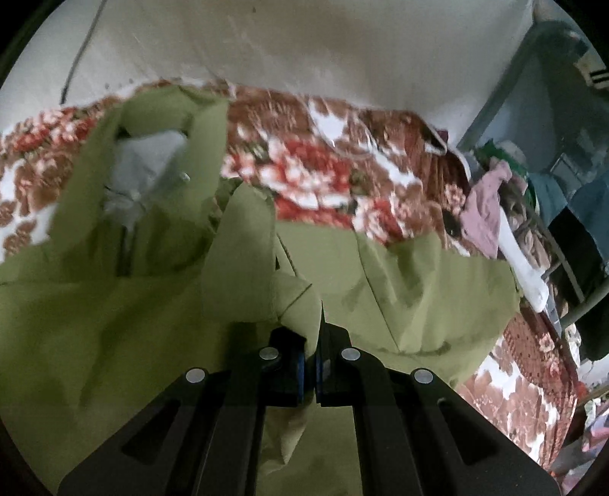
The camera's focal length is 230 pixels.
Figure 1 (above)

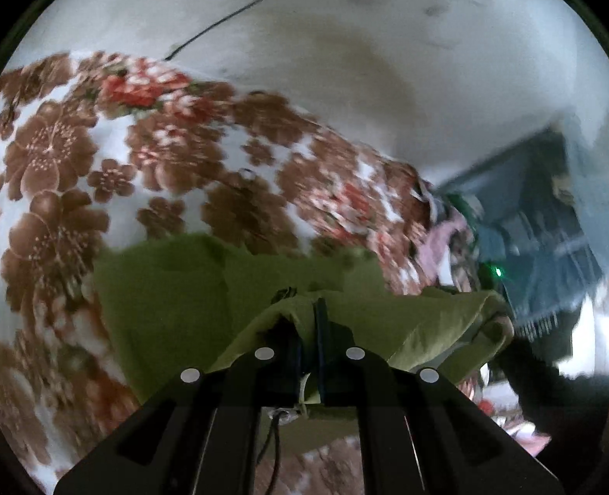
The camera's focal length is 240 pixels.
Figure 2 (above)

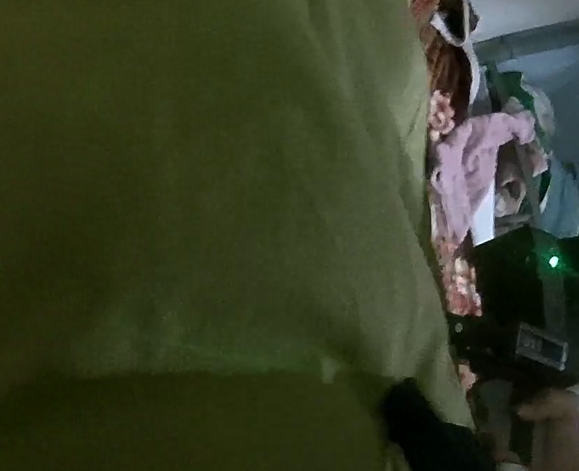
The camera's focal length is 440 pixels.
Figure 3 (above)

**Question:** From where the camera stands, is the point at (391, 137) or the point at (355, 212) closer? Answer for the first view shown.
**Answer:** the point at (355, 212)

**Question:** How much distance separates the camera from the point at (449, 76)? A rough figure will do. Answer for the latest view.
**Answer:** about 780 mm

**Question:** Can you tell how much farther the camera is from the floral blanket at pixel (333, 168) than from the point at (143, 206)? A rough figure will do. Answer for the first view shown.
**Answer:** about 215 mm

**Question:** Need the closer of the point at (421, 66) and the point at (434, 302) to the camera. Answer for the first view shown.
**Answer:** the point at (434, 302)

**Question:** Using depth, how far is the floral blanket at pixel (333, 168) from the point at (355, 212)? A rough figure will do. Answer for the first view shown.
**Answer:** about 108 mm

